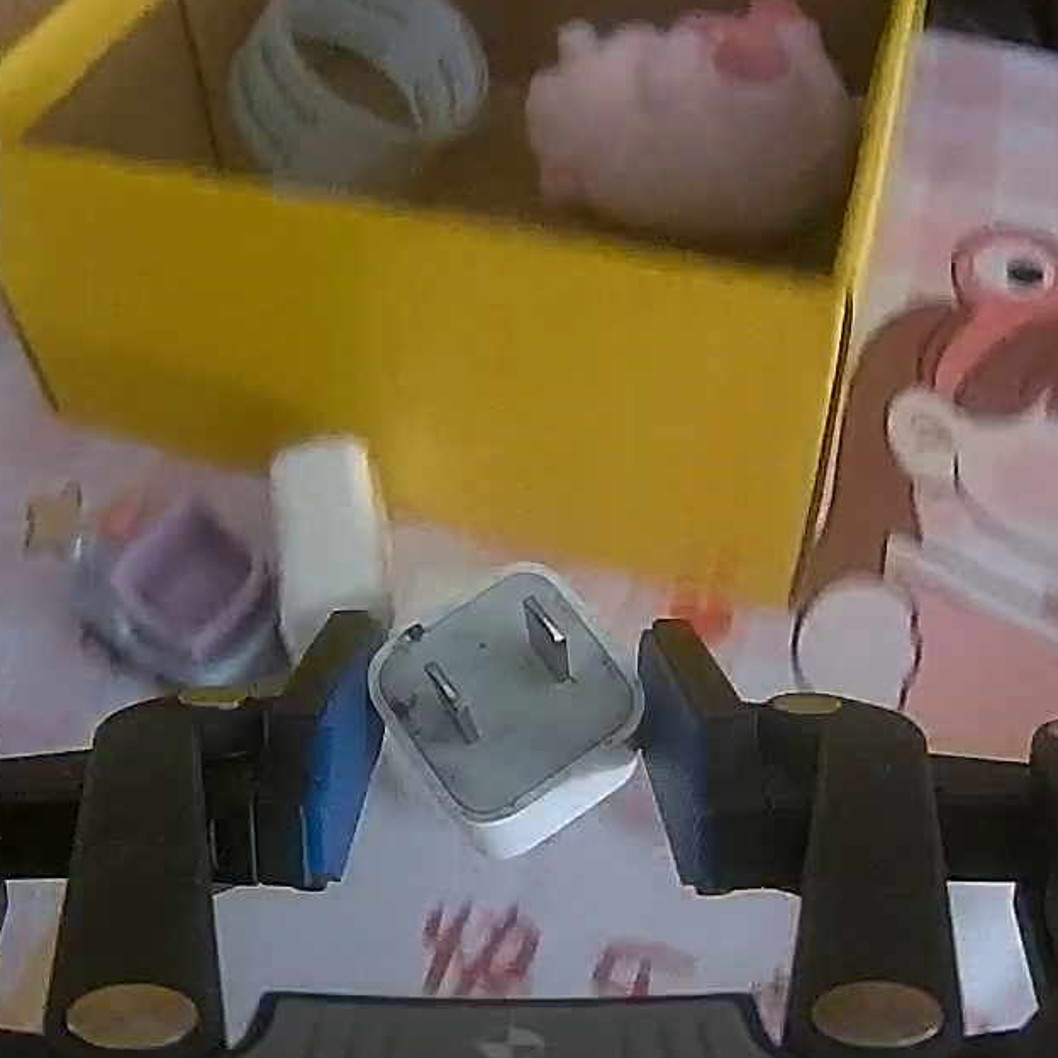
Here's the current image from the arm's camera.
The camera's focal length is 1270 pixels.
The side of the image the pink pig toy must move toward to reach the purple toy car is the left.
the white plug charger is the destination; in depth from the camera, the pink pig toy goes closer
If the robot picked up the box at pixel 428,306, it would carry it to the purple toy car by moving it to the left in the frame.
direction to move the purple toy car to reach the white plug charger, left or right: right
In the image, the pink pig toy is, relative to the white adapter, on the right.
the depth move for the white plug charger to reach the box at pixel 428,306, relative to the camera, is farther
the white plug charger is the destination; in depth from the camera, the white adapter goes closer
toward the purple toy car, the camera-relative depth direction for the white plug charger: farther
